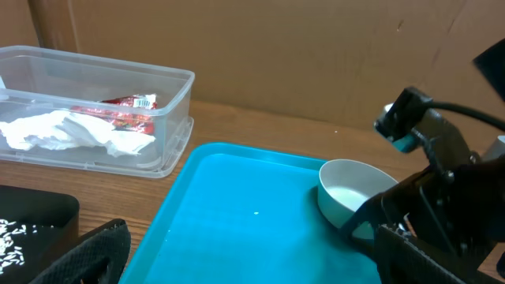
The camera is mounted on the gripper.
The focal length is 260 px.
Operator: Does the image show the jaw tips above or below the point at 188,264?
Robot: The jaw tips appear above the point at 188,264 in the image.
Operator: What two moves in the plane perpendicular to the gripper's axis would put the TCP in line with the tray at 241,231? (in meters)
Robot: To center the tray at 241,231 on the tool axis, the gripper moves 0.014 meters left and 0.152 meters down.
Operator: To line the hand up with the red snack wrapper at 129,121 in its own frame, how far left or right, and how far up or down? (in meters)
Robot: The gripper should go 0.156 meters left and 0.045 meters down.
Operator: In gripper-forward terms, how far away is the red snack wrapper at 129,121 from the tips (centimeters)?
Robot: About 22.8 centimeters along the axis.
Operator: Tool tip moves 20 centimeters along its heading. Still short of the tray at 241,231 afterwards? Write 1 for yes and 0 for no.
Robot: 0
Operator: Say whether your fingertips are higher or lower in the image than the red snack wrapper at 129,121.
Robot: In the image, the fingertips appear lower than the red snack wrapper at 129,121.
